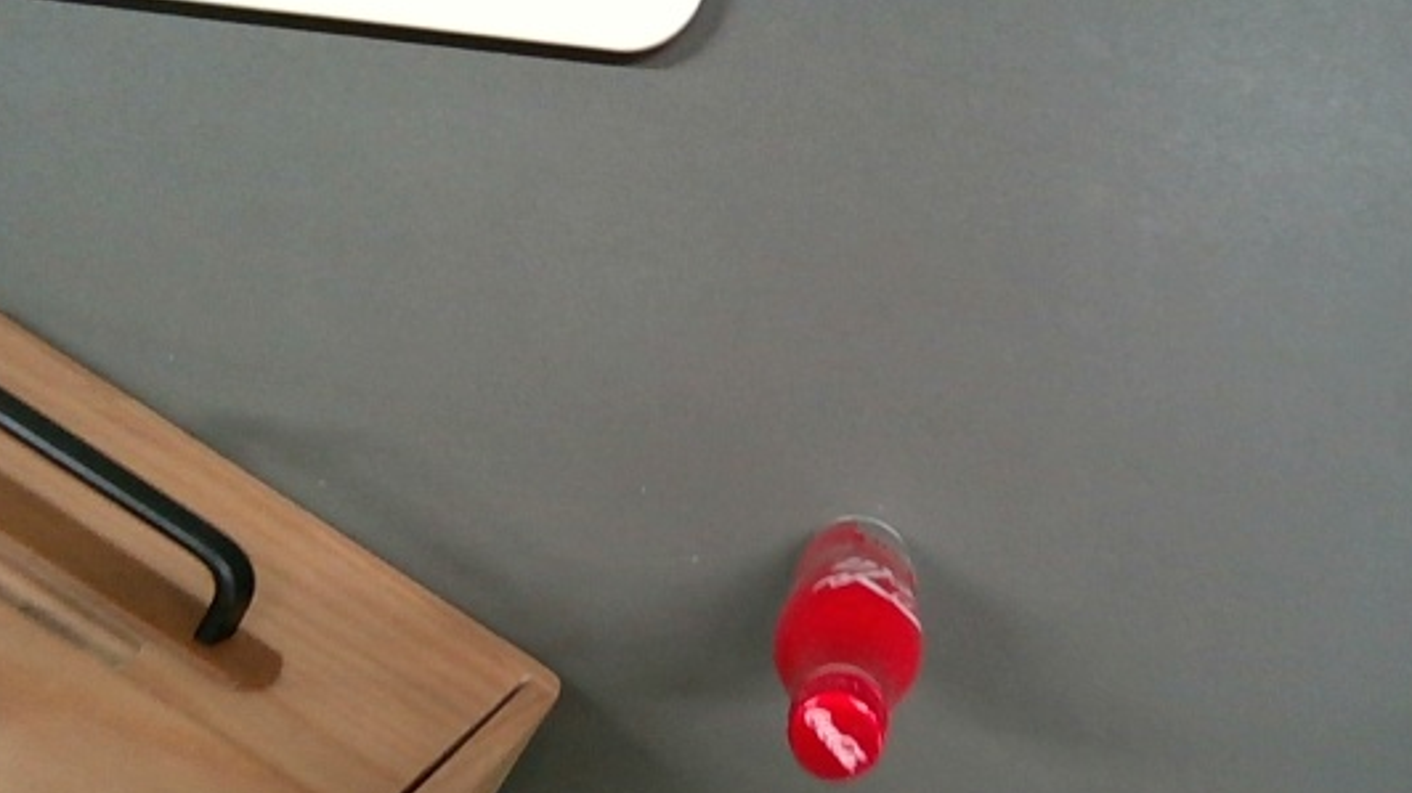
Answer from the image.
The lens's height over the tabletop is 454 mm.
